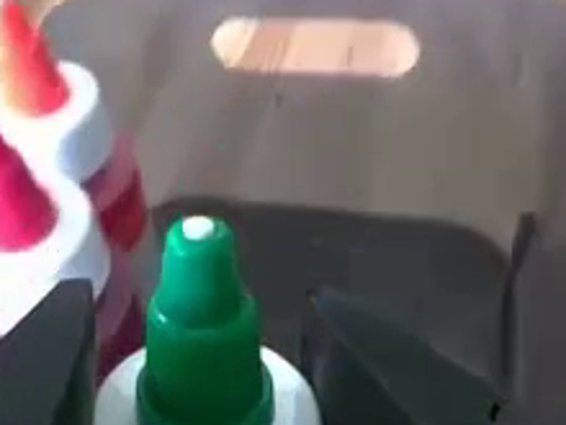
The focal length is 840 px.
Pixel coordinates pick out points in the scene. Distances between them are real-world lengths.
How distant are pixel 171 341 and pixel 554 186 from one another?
22.3 cm

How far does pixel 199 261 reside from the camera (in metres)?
0.08

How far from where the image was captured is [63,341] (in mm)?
84

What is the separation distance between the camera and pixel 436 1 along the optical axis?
36.2 cm

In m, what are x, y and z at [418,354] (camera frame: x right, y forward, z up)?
(0.013, 0.089, -0.014)

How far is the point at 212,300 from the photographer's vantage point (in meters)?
0.08

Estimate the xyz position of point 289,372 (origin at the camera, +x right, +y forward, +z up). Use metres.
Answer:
(0.000, 0.099, -0.019)

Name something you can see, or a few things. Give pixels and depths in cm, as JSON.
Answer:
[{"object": "green-capped bottle", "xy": [196, 410], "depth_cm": 8.7}]

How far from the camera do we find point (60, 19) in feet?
1.23

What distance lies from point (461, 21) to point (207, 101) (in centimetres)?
10.9

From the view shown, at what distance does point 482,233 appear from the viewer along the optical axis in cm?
27.2

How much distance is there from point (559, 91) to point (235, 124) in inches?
4.59

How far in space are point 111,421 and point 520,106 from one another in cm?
25.1

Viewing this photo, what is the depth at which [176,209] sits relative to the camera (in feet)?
0.94

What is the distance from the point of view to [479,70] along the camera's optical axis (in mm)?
328
